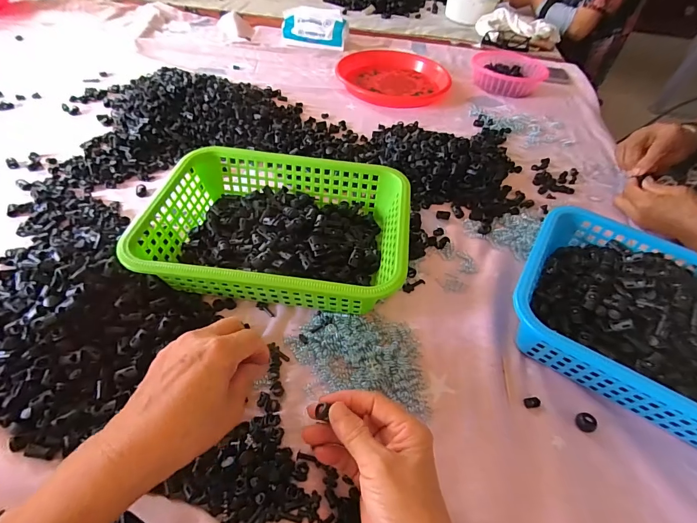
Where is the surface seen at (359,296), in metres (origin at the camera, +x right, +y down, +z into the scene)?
(0.012, 0.036, 0.380)

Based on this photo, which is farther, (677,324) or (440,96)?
(440,96)

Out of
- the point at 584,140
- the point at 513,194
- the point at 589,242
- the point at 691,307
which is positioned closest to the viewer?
the point at 691,307

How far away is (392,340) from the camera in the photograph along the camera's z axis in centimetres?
39.9

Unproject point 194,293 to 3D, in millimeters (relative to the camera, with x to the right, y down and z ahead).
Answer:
(-180, 38, 426)

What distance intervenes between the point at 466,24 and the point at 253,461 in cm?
131.6

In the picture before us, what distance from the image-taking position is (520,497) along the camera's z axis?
1.002ft

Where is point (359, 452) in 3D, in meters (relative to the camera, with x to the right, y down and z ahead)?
(0.008, 0.135, 0.259)

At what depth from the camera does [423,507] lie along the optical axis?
234 mm

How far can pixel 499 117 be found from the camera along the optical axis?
29.67 inches

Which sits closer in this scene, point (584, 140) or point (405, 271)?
point (405, 271)

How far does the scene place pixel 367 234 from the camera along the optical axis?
0.489 metres

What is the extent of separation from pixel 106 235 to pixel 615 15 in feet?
4.958

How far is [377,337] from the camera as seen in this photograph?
39.7cm

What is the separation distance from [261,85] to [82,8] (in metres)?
0.688

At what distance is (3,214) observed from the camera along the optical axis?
0.492 m

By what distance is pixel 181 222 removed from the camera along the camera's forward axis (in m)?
0.459

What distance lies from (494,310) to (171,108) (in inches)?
24.21

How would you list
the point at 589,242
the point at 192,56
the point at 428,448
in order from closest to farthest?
the point at 428,448 < the point at 589,242 < the point at 192,56

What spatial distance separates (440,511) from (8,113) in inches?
35.71

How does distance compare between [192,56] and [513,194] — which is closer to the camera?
[513,194]

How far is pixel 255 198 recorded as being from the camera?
0.500 m

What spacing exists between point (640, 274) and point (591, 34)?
4.035 ft
